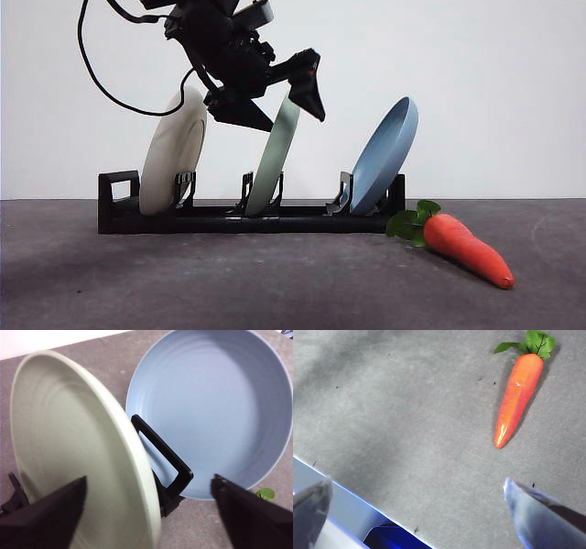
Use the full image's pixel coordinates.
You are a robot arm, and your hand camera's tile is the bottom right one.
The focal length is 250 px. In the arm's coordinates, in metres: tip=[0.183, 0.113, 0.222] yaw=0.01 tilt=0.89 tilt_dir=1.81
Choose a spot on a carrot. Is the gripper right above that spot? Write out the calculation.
Carrot: pixel (517, 396)
Going straight down, the gripper lands at: (465, 534)
Gap right in the image: about 0.088 m
Gap up in the image: about 0.170 m
Image right, in the arm's axes = (cos(yaw), sin(yaw)) = (cos(0.01), sin(0.01)) = (1.000, 0.010)
Image up, in the arm's axes = (-sin(yaw), cos(yaw)) = (-0.010, 1.000)
Move = gap right * image right + gap up * image up = 0.088 * (1.000, 0.010) + 0.170 * (-0.010, 1.000) = (0.086, 0.171) m
Goal = tip + move = (0.183, 0.113) + (0.086, 0.171) = (0.269, 0.284) m
Length of the move = sqrt(0.086^2 + 0.171^2) = 0.191 m
Lined up (within 0.02 m)? 0.191 >= 0.02, so no
